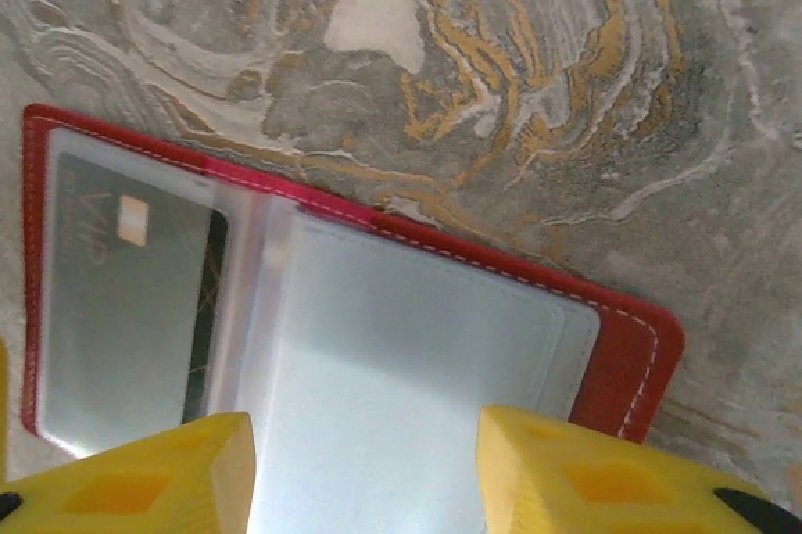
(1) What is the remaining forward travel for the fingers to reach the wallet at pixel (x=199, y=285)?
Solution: 4.7 centimeters
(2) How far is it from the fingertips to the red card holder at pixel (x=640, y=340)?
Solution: 5.0 centimeters
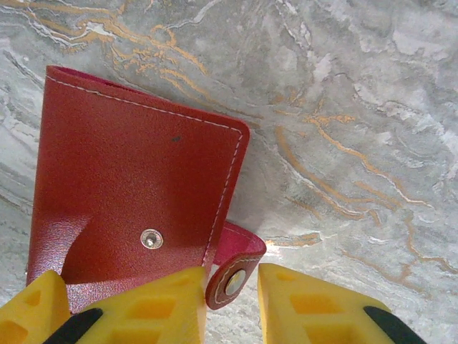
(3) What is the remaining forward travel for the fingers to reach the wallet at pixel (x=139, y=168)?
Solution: 2.4 centimeters
